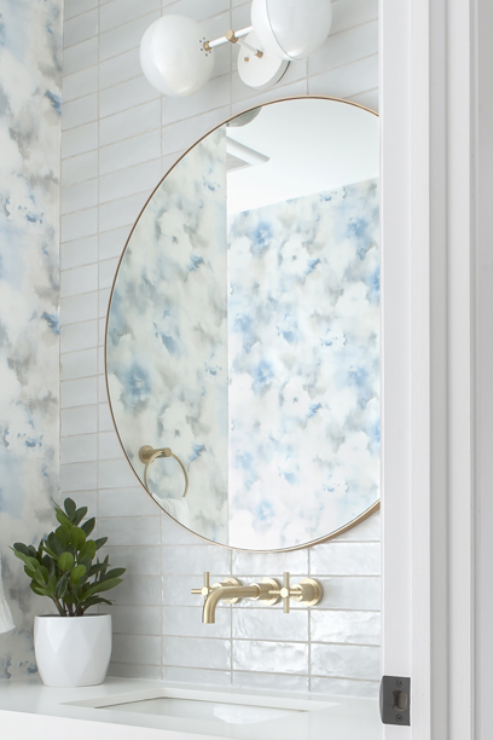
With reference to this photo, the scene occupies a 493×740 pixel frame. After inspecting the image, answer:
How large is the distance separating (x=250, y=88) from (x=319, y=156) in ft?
0.89

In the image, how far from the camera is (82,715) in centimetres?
169

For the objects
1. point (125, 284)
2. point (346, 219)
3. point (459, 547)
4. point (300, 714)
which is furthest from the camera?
point (125, 284)

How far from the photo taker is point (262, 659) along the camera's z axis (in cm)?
209

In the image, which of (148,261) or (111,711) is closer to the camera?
(111,711)

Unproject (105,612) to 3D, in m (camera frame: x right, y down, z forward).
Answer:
(-0.35, 0.60, 2.41)

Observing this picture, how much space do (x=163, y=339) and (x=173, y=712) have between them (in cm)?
88

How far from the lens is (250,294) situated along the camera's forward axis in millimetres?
2235

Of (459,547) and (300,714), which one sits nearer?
(459,547)

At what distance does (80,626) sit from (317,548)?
1.89 feet

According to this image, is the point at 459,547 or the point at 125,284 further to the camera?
the point at 125,284

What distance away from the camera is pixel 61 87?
8.95ft

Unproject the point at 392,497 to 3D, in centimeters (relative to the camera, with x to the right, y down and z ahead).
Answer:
(17, 15, 110)

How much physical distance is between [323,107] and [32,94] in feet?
2.84

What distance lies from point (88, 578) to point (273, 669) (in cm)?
55

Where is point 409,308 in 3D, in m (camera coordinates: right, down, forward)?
(0.18, -0.07, 1.11)

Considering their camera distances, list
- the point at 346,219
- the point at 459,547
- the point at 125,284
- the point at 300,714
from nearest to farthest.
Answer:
the point at 459,547 → the point at 300,714 → the point at 346,219 → the point at 125,284

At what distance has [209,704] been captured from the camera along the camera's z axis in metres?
2.04

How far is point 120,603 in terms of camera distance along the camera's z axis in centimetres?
239

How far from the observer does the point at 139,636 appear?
2340 mm

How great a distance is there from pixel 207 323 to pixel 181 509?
436 mm

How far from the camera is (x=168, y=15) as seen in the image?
2.49 m

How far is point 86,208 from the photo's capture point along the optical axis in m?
2.61
